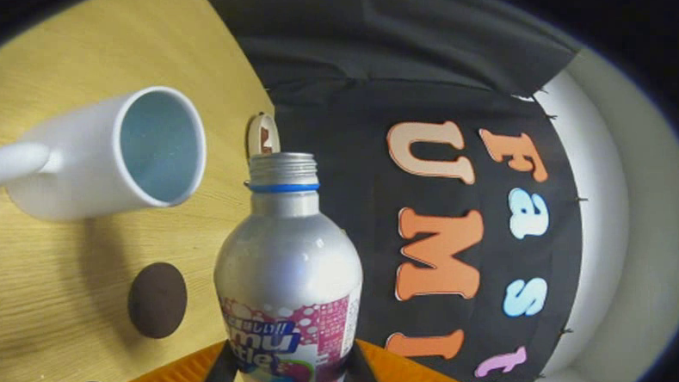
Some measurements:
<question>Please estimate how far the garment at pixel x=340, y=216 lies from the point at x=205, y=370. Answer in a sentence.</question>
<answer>No garment in view, so I can't say.</answer>
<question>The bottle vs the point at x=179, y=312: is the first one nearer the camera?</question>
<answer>Yep</answer>
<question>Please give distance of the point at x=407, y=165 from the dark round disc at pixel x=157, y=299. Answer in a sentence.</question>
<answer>Measured point to point, the point at x=407, y=165 and the dark round disc at pixel x=157, y=299 are 75.2 cm apart.</answer>
